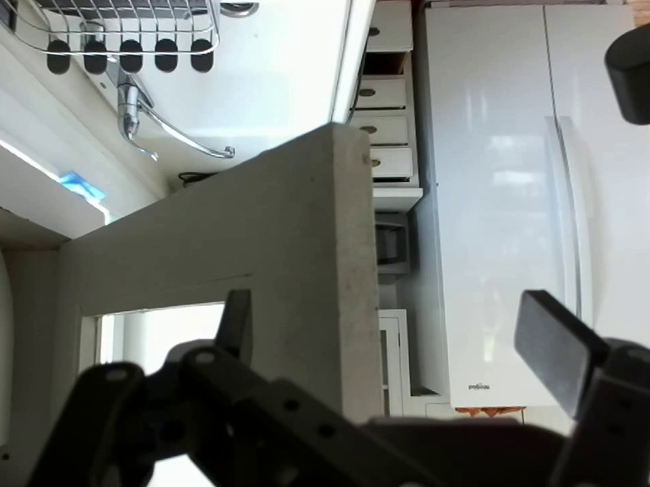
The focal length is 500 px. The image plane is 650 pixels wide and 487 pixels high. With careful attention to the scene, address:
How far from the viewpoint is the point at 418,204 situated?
1860mm

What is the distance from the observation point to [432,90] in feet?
5.77

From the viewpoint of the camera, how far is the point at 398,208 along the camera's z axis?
1.97m

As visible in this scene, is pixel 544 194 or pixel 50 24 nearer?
pixel 50 24

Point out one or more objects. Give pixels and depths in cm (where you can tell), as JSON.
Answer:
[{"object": "faucet", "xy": [128, 112], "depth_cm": 105.5}, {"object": "pale grey-white cabinet door", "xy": [355, 270]}, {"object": "white refrigerator", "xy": [506, 203], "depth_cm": 170.6}]

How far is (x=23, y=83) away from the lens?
79.9 centimetres

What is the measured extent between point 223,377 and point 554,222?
70.33 inches

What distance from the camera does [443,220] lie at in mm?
1678

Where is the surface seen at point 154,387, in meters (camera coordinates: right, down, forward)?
(-0.038, 0.032, 0.109)

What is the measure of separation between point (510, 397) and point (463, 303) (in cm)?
32.1

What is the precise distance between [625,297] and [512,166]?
555mm

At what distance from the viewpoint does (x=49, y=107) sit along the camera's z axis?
88.2 centimetres

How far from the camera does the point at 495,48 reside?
1.80m

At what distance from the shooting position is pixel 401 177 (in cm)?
186.9

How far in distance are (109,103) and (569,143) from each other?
1.45 meters

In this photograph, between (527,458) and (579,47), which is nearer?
(527,458)

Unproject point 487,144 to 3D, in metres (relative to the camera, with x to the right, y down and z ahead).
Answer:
(0.549, -0.338, 1.737)
